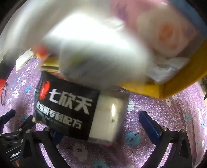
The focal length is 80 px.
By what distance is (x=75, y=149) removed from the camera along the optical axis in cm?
7.9

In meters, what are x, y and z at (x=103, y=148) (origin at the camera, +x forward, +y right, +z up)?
(0.083, -0.003, -0.079)

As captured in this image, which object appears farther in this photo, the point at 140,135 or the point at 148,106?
the point at 148,106

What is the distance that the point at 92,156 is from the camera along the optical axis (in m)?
0.076

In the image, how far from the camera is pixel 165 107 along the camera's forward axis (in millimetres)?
114

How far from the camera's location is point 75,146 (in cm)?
8.2

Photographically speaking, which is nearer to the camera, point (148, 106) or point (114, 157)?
point (114, 157)

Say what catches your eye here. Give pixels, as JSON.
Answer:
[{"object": "black pack", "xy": [64, 108]}, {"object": "white pack", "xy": [110, 116]}, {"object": "yellow bin", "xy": [181, 80]}]

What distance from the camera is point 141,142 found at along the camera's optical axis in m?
0.086

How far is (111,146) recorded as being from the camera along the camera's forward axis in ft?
0.279

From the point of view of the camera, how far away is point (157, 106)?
11.5 centimetres

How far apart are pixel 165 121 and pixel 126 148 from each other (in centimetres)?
8.2

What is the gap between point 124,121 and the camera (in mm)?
104

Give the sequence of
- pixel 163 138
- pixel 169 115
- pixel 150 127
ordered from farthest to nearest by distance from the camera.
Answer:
pixel 169 115 → pixel 150 127 → pixel 163 138

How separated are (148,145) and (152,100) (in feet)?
0.248

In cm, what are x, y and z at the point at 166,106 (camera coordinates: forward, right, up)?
(11.5, 11.5, -3.3)

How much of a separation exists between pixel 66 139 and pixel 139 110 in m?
0.115
